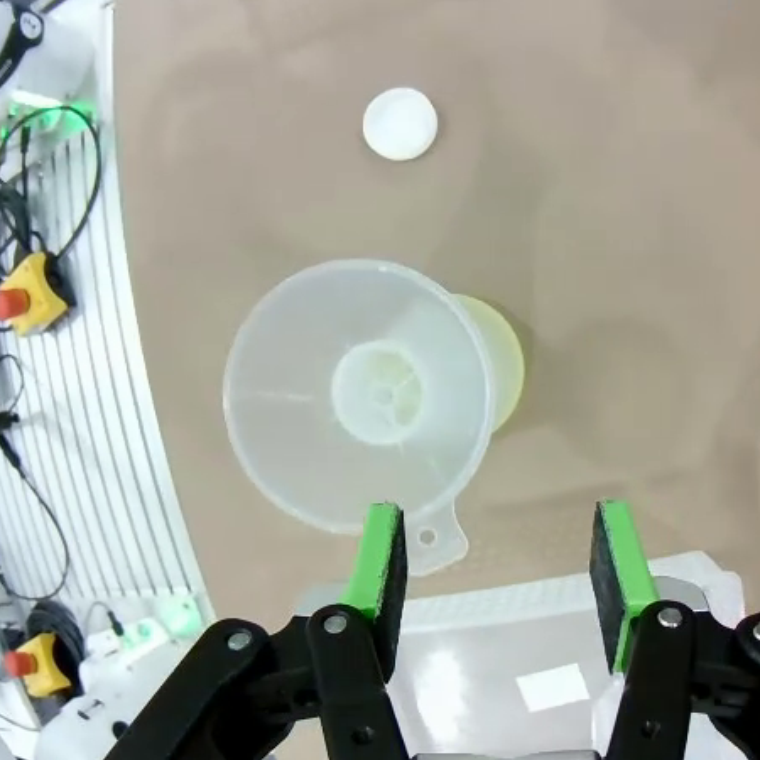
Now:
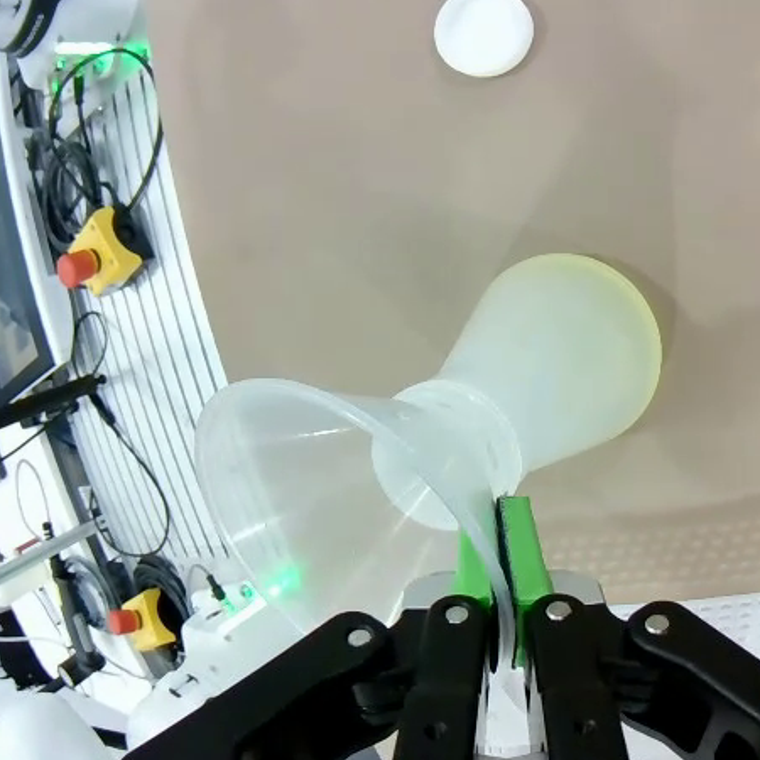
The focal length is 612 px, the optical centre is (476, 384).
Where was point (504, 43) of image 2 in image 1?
[415, 134]
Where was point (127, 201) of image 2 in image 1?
[56, 251]
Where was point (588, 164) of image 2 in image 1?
[472, 227]
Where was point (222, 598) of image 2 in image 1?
[121, 635]
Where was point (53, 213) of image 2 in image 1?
out of view
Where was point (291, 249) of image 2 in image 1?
[227, 288]
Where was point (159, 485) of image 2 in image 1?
[60, 528]
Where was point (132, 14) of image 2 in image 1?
[83, 76]
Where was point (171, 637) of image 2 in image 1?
[65, 681]
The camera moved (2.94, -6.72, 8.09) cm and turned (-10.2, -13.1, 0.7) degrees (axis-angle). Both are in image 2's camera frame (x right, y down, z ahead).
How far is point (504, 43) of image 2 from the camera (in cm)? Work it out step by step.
Match in image 1: (415, 134)
Lens distortion: too large to triangulate
Depth by eye ≈ 29.0 cm
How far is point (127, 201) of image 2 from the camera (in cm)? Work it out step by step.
Match in image 1: (56, 251)
Lens distortion: too large to triangulate
Depth by eye ≈ 62.4 cm
